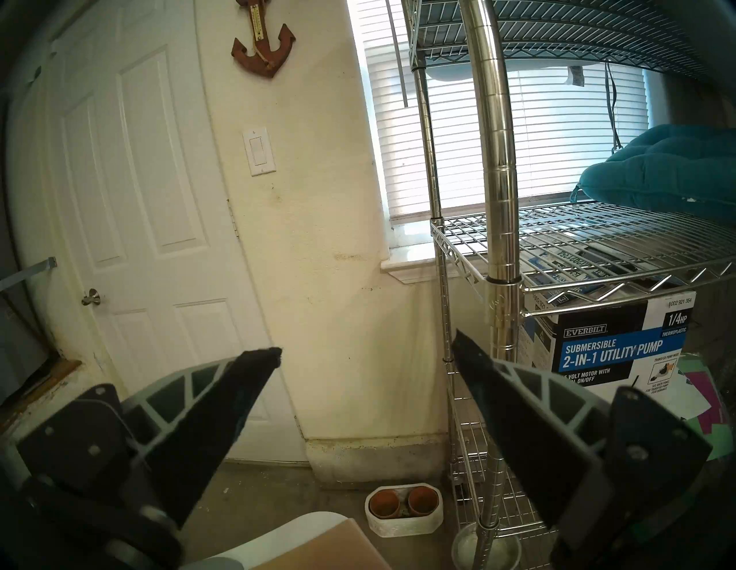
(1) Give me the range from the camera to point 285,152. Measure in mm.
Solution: around 684 mm
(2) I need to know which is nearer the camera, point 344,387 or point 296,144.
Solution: point 296,144
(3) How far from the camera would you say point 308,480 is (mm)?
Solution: around 1049 mm
